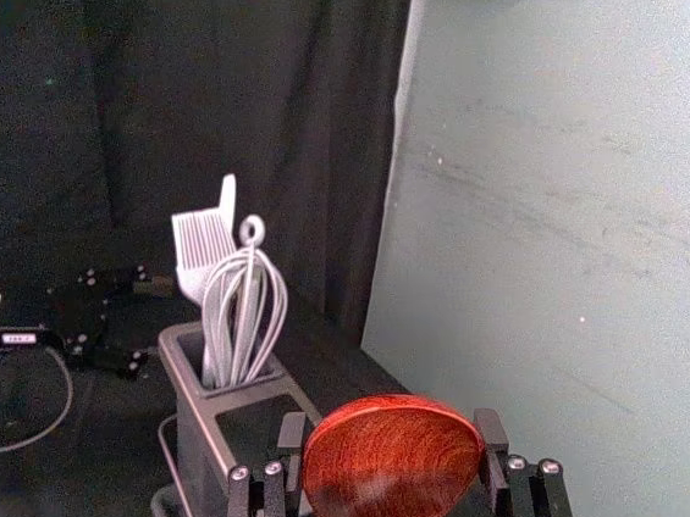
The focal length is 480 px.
Prompt: Depth reading at the spot at pixel (469, 145)?
[A] 0.78 m
[B] 0.45 m
Response: [A] 0.78 m

Prompt: depth from camera for the spot at pixel (226, 288)
[A] 0.27 m
[B] 0.59 m
[C] 0.13 m
Response: [A] 0.27 m

Prompt: distance from camera to the spot at pixel (617, 138)?
[A] 0.36 m
[B] 0.98 m
[C] 0.22 m
[D] 0.60 m
Response: [D] 0.60 m

Prompt: What distance separates the spot at pixel (43, 145) from the camera?
[A] 0.71 m
[B] 1.23 m
Response: [A] 0.71 m

Prompt: I'm checking: the spot at pixel (453, 387) further than 0.6 m from the camera?
[A] No
[B] Yes
Response: [B] Yes

Prompt: Find the distance between the spot at pixel (127, 220) and the camera.
[A] 0.23 m
[B] 0.43 m
[C] 0.83 m
[D] 1.60 m
Response: [C] 0.83 m

Prompt: How far off is the spot at pixel (40, 515) from whoever took this picture?
[A] 0.36 m
[B] 0.24 m
Response: [A] 0.36 m

Prompt: Report the point-to-point distance between the spot at pixel (40, 515) and the spot at pixel (469, 145).
[A] 0.17 m
[B] 0.71 m
[C] 0.27 m
[D] 0.44 m
Response: [B] 0.71 m

